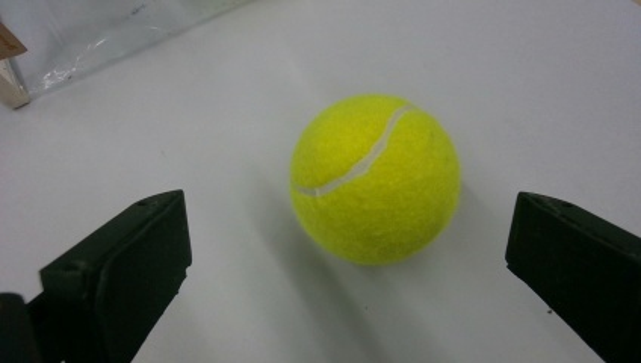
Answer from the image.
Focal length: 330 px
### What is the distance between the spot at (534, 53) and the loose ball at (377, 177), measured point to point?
16.9 cm

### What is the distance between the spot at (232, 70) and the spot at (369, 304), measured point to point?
15.3 cm

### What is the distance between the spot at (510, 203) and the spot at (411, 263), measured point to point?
6.0 cm

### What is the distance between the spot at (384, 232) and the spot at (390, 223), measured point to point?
0.4 cm

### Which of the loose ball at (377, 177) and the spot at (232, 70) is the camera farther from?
The spot at (232, 70)

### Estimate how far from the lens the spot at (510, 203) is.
16.3 cm

